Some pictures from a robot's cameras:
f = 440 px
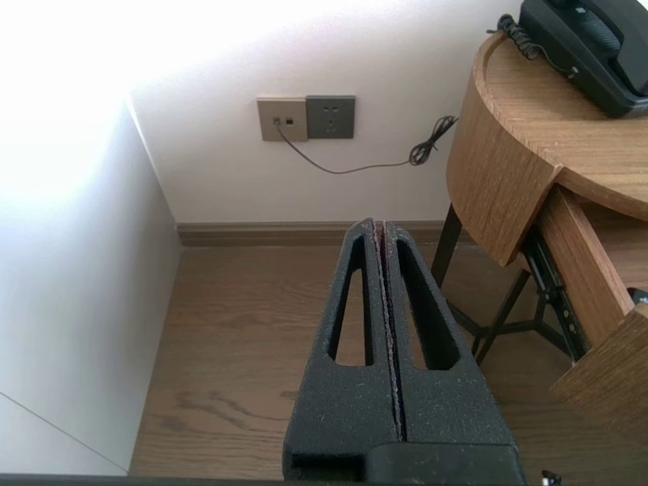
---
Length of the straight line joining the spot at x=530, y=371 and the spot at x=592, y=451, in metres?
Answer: 0.165
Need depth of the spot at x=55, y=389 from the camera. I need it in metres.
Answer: 0.555
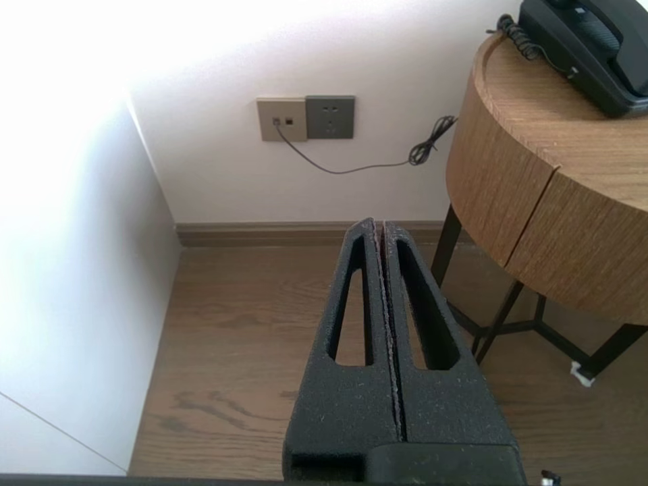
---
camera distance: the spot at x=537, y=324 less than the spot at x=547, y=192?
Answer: nope
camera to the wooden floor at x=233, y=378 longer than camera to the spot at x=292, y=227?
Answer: nope
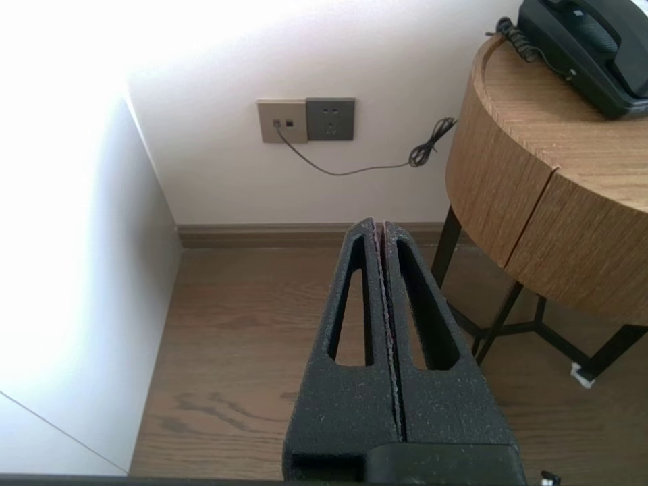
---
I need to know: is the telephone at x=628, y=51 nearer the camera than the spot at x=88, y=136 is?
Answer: yep
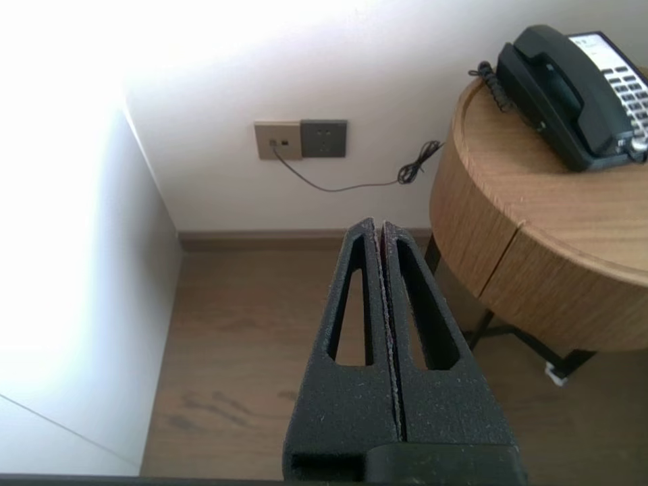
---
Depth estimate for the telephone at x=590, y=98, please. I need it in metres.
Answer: 0.457
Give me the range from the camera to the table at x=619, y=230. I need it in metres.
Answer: 0.437
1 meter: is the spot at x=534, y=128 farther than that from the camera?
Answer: nope
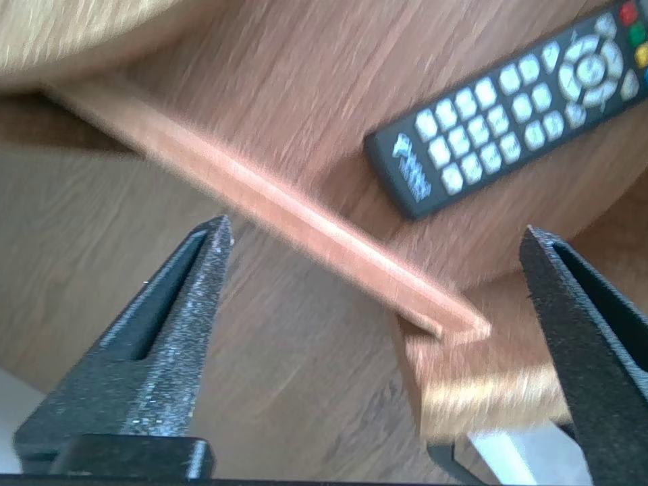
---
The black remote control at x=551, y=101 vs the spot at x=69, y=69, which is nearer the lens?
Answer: spot at x=69, y=69
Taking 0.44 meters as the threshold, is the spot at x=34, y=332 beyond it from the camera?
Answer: yep
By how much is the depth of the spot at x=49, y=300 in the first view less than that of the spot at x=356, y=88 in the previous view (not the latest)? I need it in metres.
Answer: 0.200
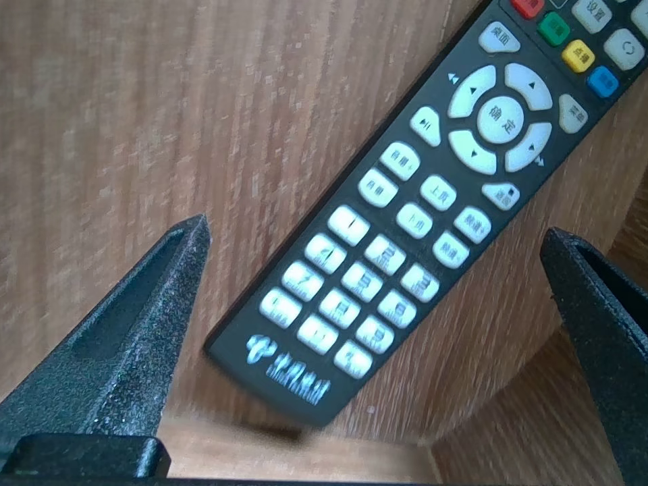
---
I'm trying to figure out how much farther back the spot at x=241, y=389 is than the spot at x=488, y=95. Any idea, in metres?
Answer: 0.035
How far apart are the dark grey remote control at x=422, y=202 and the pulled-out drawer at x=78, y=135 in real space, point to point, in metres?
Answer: 0.107
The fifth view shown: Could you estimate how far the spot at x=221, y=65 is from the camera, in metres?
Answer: 0.224
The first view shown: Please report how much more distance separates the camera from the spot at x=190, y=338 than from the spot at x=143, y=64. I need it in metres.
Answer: 0.179
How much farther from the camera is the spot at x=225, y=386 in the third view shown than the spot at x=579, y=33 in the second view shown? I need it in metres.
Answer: 0.372
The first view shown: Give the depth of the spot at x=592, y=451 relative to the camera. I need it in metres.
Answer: 0.733
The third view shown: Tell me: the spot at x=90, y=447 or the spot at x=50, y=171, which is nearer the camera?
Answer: spot at x=50, y=171
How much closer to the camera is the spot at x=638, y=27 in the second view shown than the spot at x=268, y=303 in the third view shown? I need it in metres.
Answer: 0.543
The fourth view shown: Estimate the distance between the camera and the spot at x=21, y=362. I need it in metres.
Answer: 0.507
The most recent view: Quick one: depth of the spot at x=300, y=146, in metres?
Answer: 0.137
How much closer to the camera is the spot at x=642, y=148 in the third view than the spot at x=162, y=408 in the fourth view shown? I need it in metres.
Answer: 0.459
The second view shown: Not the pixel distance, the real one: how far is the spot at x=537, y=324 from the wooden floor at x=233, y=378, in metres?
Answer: 0.602
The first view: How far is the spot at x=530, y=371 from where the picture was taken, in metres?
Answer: 0.829
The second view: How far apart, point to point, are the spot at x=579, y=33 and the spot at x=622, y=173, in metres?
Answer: 0.173
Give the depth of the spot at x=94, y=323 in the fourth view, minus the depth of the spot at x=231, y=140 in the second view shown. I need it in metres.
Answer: -0.158
